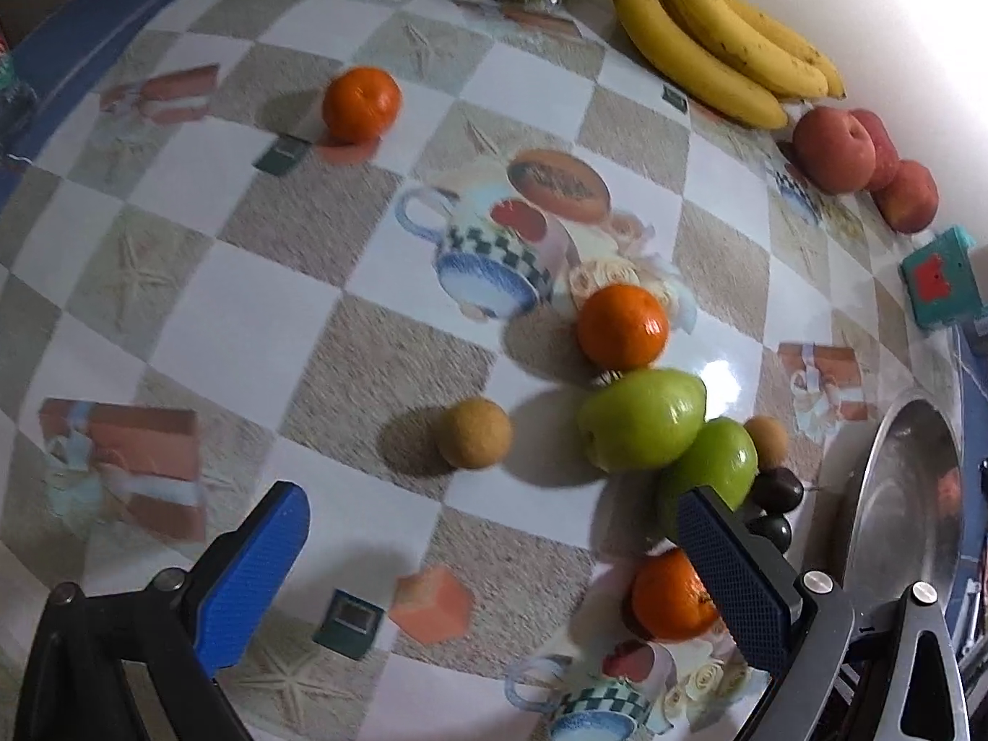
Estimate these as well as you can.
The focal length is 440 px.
The small round brown fruit located at <475, 432> is fixed in place; which horizontal direction should the orange located at <624, 327> be shifted to reach it? Answer: left
Would a 6 cm gap between the fingers be too small for the small round brown fruit located at <475, 432>? True or false? Answer: false
